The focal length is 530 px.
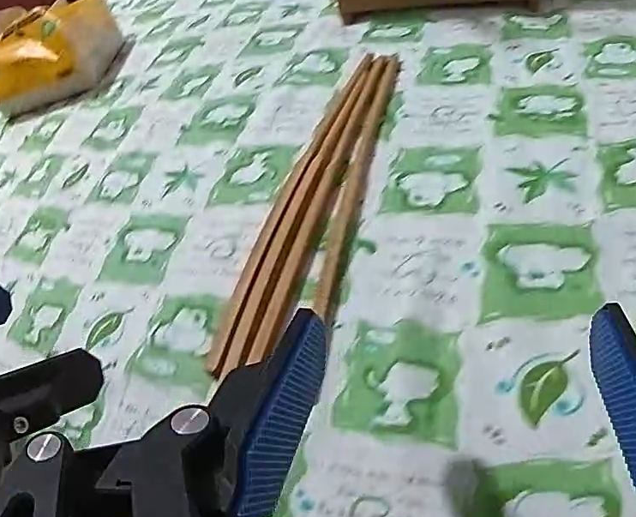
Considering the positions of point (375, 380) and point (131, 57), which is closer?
point (375, 380)

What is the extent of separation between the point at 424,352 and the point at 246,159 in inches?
5.89

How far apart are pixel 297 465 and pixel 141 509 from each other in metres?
0.101

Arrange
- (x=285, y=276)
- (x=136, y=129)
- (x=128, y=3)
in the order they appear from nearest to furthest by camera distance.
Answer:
(x=285, y=276) < (x=136, y=129) < (x=128, y=3)

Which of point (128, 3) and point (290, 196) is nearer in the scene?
point (290, 196)

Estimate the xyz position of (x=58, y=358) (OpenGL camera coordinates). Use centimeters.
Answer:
(-8.3, -3.3, -15.0)

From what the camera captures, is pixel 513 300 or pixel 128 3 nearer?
pixel 513 300

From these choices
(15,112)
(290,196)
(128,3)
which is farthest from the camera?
(128,3)

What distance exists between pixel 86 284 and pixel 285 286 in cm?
11.6

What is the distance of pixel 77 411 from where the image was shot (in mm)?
202

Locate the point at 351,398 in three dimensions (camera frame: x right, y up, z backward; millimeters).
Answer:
(10, -47, -172)

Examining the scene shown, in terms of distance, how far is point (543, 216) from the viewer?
0.191 meters

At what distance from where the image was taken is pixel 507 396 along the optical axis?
15.3 cm

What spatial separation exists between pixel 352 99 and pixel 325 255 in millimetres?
104

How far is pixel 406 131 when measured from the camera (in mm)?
250

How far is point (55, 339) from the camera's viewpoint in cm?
23.3

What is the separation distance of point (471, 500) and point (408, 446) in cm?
2.6

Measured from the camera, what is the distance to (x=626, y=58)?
23.6 cm

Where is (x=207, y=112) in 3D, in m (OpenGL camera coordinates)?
(-0.072, 0.088, -0.320)

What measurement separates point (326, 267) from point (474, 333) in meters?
0.064

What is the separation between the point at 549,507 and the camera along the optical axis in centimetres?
12.7

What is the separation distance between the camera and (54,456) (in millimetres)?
78

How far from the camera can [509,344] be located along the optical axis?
6.47 inches
